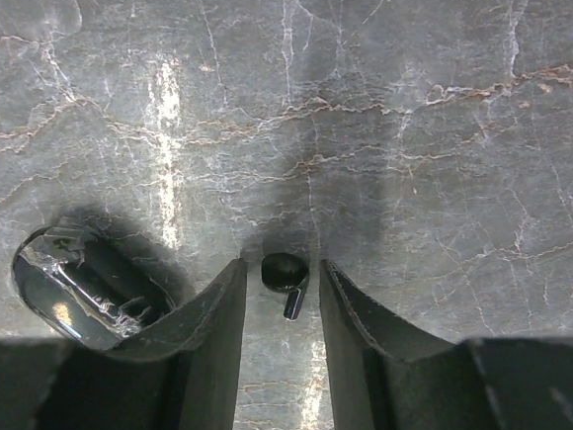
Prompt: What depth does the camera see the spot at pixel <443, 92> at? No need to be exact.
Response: It's 12 centimeters away.

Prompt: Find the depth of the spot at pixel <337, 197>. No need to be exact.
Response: Looks like 14 centimeters.

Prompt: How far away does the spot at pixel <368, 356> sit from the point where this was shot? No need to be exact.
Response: It's 6 centimeters away.

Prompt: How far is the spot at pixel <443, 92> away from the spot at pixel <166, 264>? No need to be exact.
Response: I get 12 centimeters.

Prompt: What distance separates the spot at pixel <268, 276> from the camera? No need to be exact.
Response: Its depth is about 15 centimeters.

